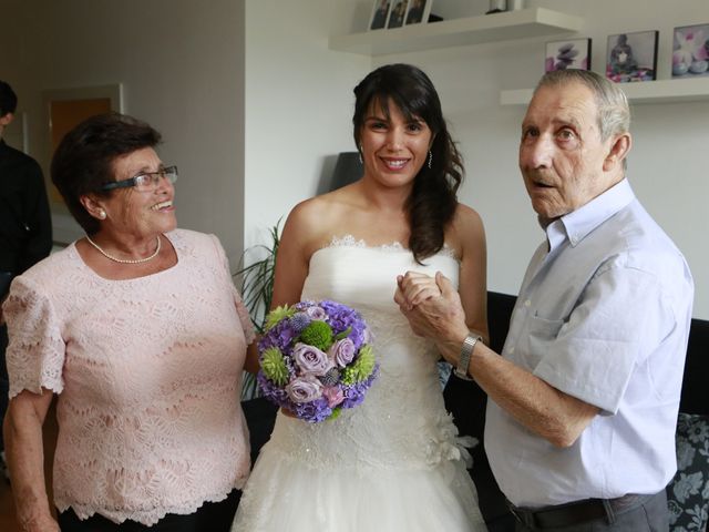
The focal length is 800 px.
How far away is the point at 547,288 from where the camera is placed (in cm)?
168

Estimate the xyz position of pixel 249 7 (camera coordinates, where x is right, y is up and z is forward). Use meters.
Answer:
(-0.57, 1.40, 4.34)

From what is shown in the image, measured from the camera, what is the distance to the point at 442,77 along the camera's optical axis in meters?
4.46

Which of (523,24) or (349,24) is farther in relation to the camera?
(349,24)

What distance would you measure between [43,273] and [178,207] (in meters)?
3.09

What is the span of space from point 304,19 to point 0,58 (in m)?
3.38

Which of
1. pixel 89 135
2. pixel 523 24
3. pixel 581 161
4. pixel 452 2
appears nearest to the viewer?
pixel 581 161

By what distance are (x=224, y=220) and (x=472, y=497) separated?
282 centimetres

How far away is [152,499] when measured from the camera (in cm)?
192

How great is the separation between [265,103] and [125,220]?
8.58ft

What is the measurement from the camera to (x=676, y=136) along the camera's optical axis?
140 inches

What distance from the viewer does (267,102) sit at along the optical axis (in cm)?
450

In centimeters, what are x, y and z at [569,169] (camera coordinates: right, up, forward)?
(44, 20, 164)

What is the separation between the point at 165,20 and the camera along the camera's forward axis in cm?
491

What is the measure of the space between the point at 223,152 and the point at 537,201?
3.14 m

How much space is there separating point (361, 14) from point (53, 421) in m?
2.92

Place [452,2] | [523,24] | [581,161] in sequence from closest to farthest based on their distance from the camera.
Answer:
[581,161] < [523,24] < [452,2]

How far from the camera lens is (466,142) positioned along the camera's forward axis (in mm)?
4348

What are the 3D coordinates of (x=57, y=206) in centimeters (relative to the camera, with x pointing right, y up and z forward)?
(-238, 47, 641)

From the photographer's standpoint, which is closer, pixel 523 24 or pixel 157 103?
pixel 523 24

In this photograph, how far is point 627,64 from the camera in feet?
11.6

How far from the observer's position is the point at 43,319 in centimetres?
185

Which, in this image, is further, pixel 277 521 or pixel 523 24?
pixel 523 24
